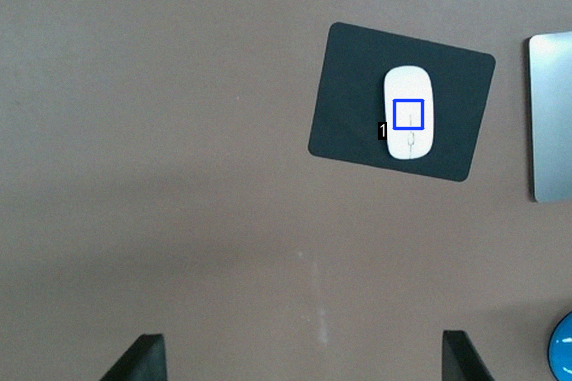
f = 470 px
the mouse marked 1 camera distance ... 22 inches
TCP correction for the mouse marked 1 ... 4 inches to the right, then 3 inches up
